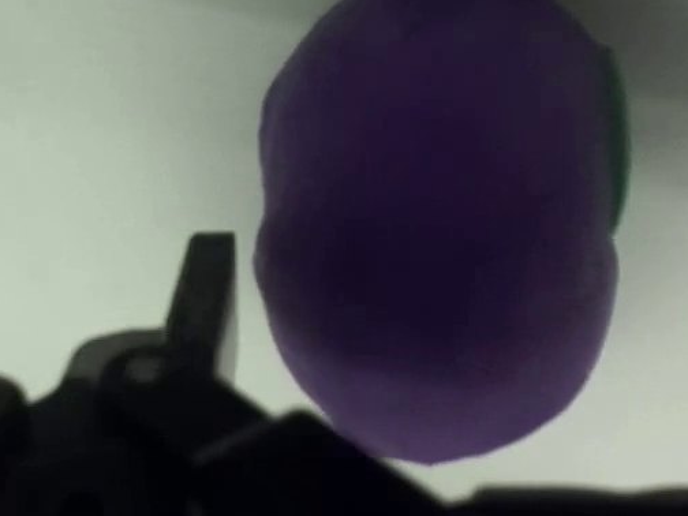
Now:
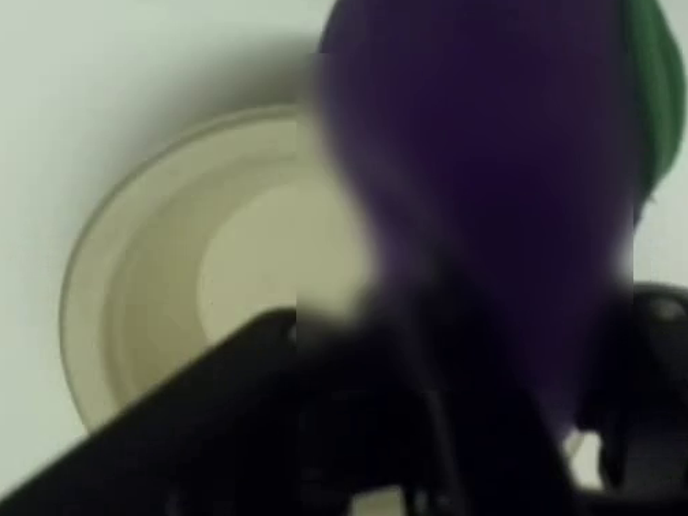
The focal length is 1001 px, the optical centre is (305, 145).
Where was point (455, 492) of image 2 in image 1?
on the gripper
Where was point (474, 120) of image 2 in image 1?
moved
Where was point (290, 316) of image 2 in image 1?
on the gripper
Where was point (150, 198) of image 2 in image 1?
out of view
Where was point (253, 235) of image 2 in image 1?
out of view
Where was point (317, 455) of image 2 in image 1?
on the gripper
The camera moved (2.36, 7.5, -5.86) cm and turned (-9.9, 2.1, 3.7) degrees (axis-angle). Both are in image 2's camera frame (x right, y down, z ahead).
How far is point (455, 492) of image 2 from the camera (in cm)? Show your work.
Match in image 1: it moves with the camera, so can't triangulate
Depth by eye ~ 8.8 cm
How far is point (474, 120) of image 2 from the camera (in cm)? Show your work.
Match in image 1: it moved, so can't triangulate
Depth by eye ~ 14.8 cm
